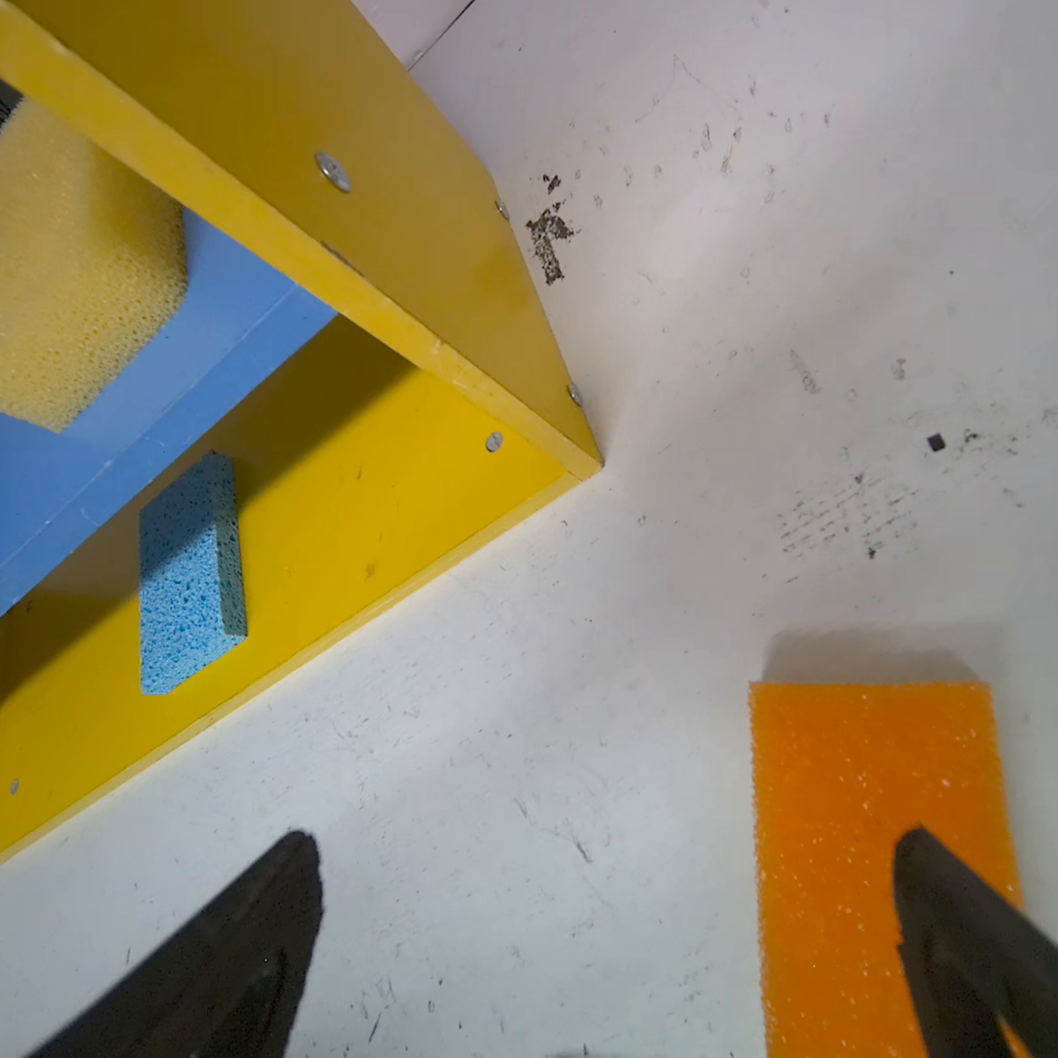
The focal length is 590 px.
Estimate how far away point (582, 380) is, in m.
0.283
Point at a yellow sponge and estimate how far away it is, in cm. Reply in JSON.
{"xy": [72, 284], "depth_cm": 15.5}
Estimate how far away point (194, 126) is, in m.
0.117
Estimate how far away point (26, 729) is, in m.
0.416
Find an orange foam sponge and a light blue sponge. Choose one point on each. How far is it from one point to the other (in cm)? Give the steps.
Orange foam sponge: pixel (871, 762), depth ≈ 17.4 cm
Light blue sponge: pixel (189, 526), depth ≈ 35.8 cm
Offset in the image plane ≈ 33.5 cm
Depth offset = 35.8 − 17.4 = 18.4 cm
Straight-line distance = √(offset in the image plane² + depth offset²) = √(33.5² + 18.4²) = 38.2 cm
